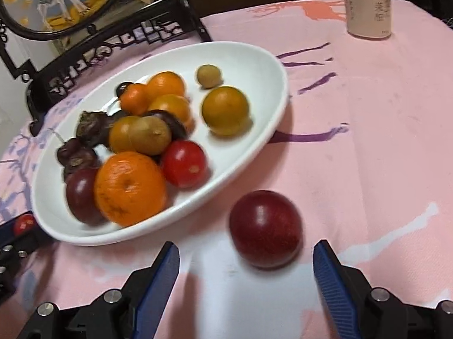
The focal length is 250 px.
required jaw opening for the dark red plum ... 3.4cm.
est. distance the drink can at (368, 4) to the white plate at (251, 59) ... 17.5cm.
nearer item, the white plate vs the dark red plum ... The dark red plum.
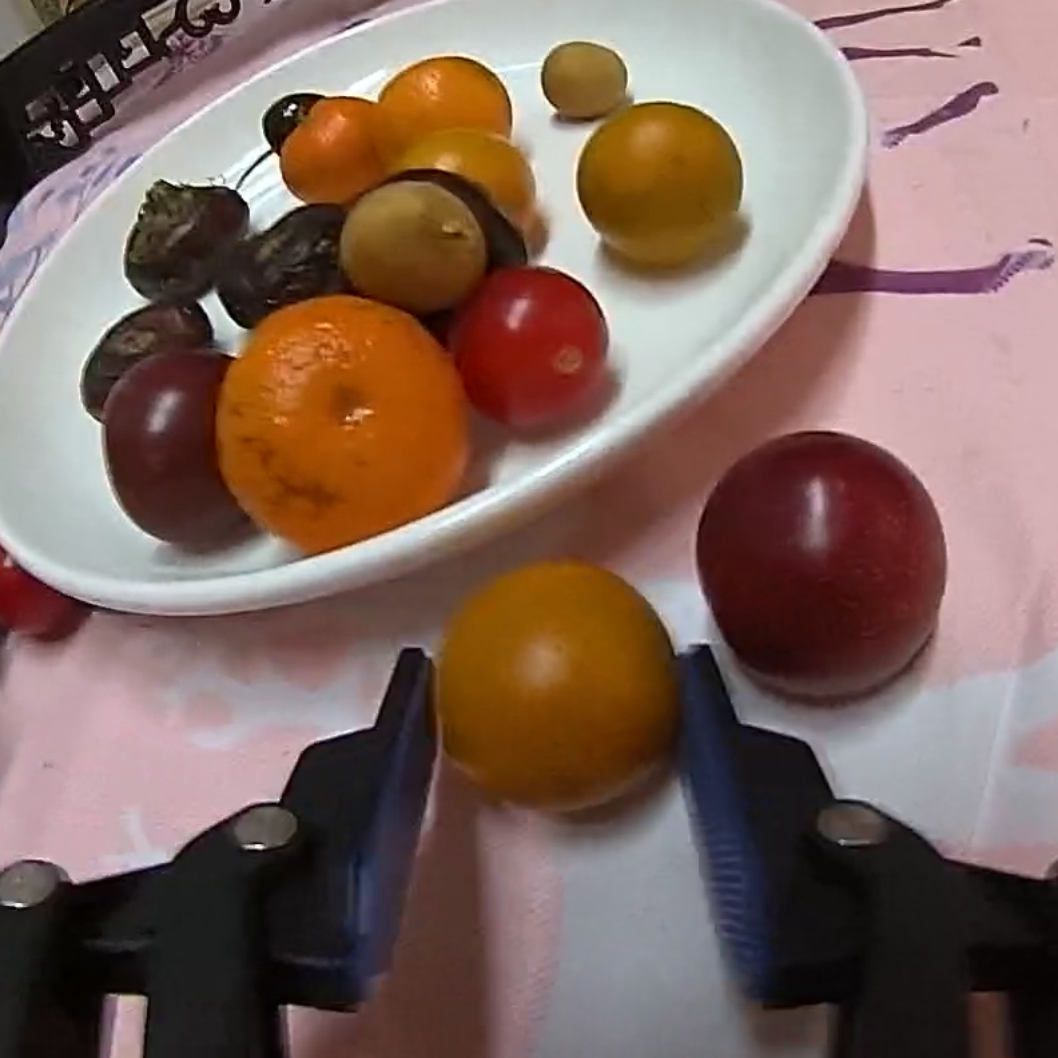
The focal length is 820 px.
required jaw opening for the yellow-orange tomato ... 3.3cm.
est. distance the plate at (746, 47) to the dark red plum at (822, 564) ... 16.9cm.
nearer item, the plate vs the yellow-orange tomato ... The yellow-orange tomato.
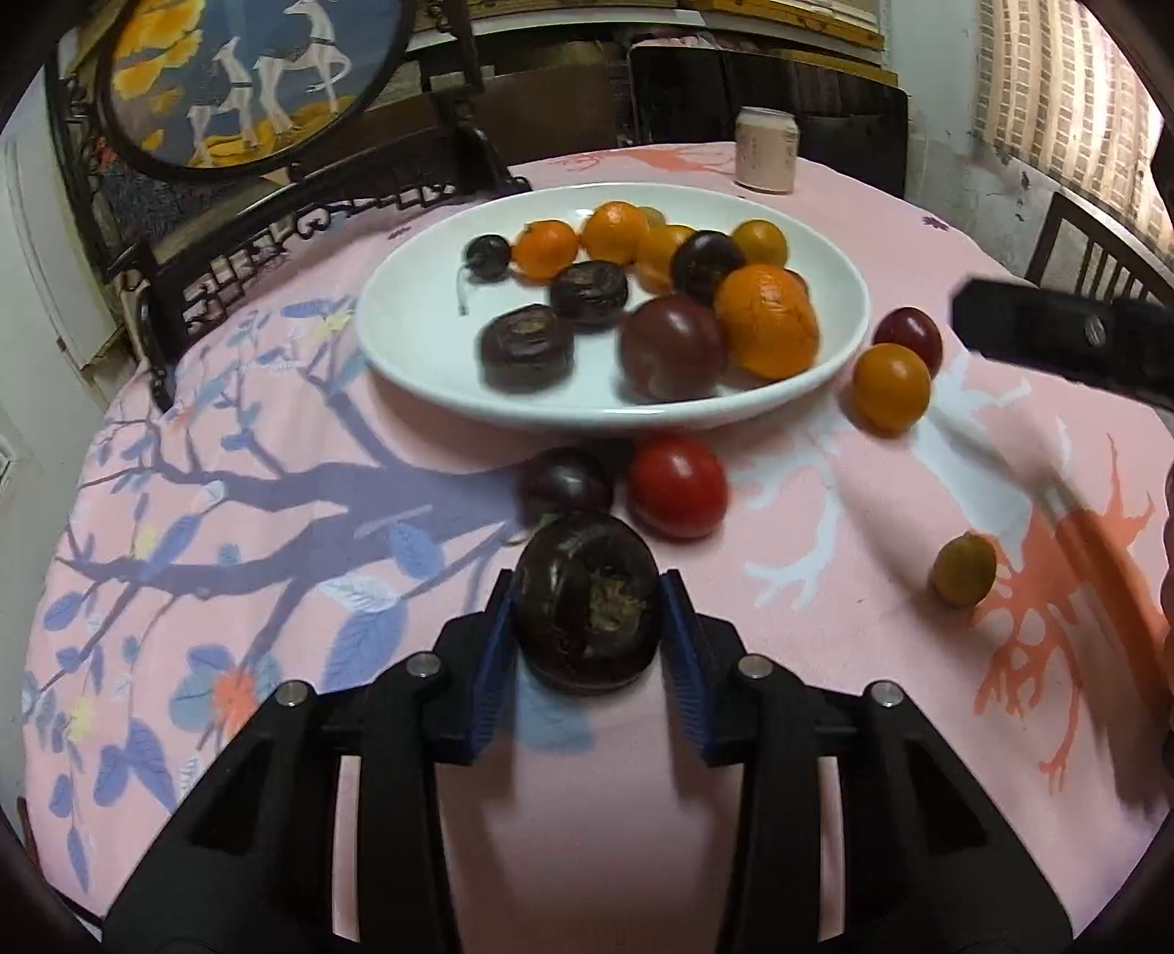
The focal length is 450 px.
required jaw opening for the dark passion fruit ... 3.5cm.
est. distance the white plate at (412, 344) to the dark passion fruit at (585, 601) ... 15.0cm.
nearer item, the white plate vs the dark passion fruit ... The dark passion fruit.
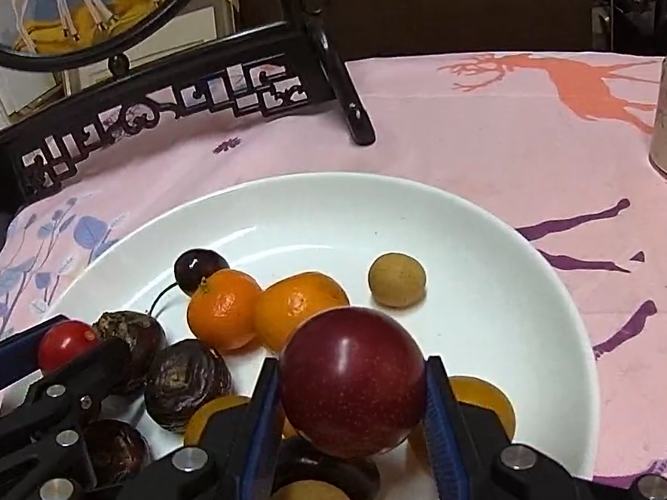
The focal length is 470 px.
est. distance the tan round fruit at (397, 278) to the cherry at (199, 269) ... 9.5cm.
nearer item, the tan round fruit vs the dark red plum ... The dark red plum.
